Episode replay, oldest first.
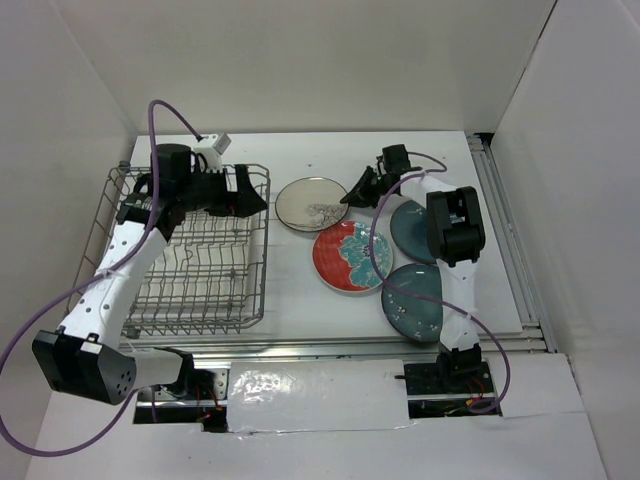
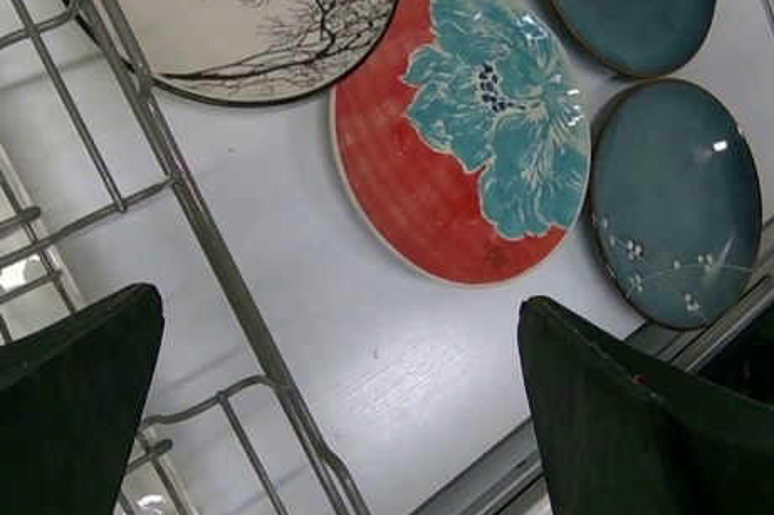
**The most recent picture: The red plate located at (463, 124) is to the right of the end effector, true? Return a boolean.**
True

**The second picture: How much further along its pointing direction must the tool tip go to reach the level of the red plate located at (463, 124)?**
27.8 cm forward.

